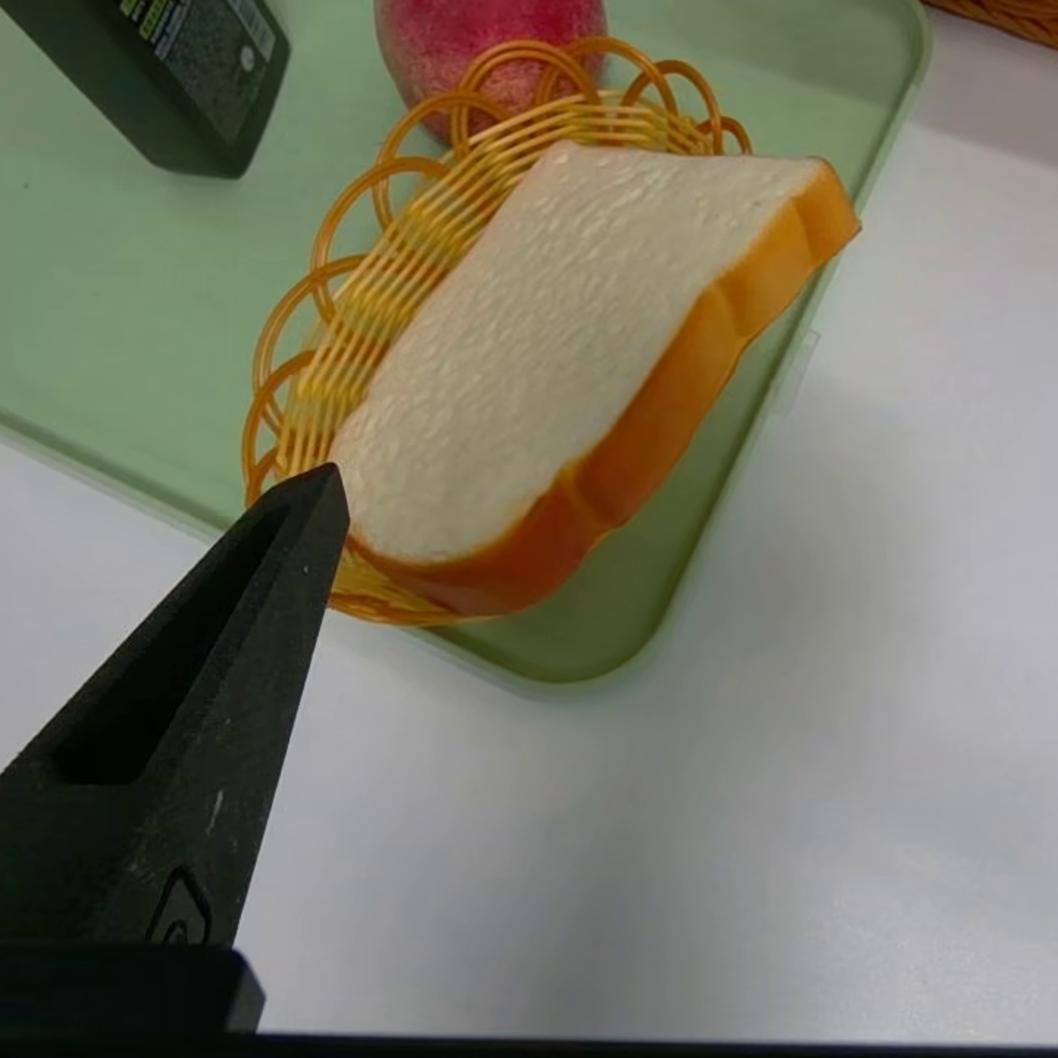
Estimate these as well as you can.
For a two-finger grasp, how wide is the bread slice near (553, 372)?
13.0 centimeters
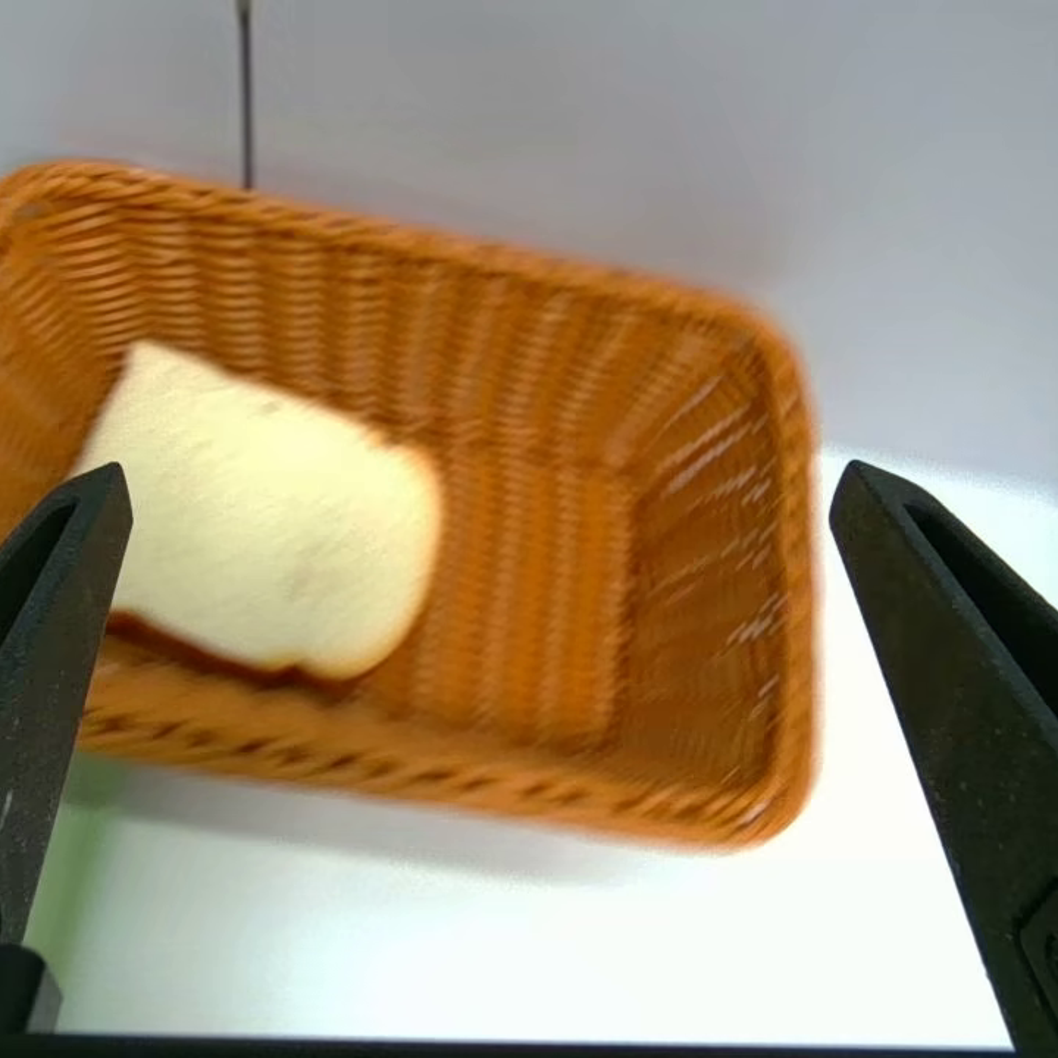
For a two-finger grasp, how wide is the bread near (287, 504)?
13.3 centimeters
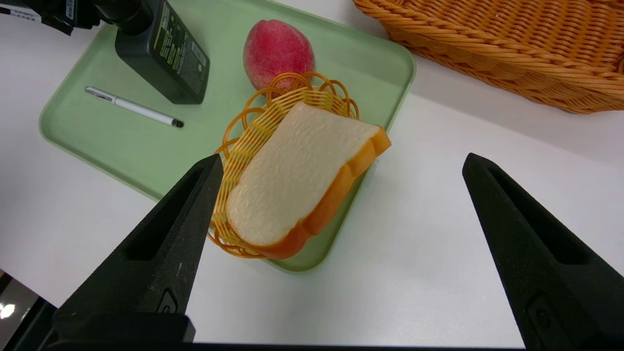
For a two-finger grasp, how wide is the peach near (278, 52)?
6.5 centimeters
